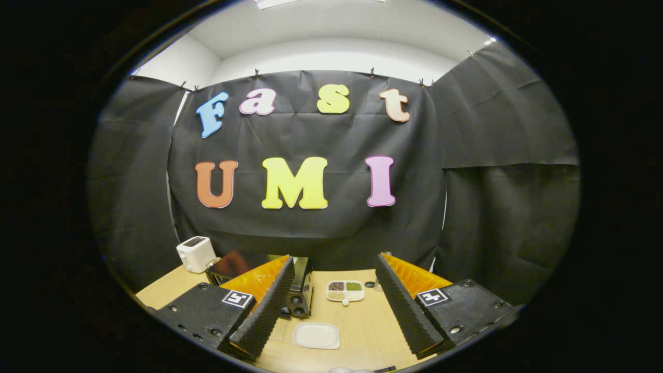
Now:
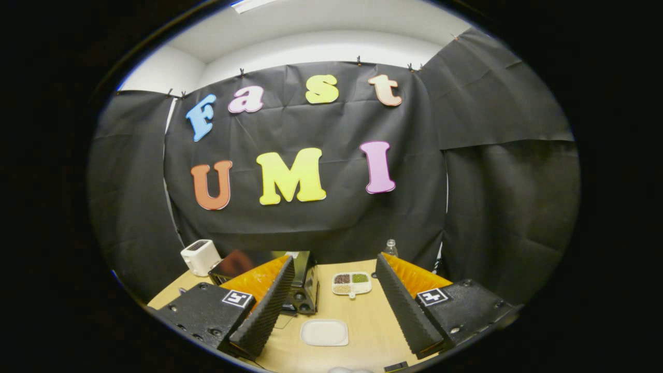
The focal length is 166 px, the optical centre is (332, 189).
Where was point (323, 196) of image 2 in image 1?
[325, 205]
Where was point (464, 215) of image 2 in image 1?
[459, 232]
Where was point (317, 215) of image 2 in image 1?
[317, 223]
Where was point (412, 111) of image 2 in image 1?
[418, 128]
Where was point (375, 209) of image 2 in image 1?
[374, 221]
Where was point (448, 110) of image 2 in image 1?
[454, 130]
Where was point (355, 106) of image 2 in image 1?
[364, 119]
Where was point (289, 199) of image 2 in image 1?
[291, 205]
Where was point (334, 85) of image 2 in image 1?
[346, 96]
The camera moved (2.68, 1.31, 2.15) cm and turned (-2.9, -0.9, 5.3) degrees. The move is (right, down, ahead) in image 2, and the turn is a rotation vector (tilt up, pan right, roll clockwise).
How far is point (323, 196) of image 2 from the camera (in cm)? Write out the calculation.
Match in image 1: (325, 205)
Lens distortion: small
Corrected for the turn = (325, 205) rotated by (2.9, 0.9, -5.3) degrees = (329, 197)
Parallax in x = 329 - 323 = 6 px, too small to triangulate
Depth by eye ≈ 83.9 cm
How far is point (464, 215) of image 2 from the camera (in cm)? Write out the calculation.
Match in image 1: (459, 232)
Lens distortion: too large to triangulate
Depth by eye ≈ 68.9 cm
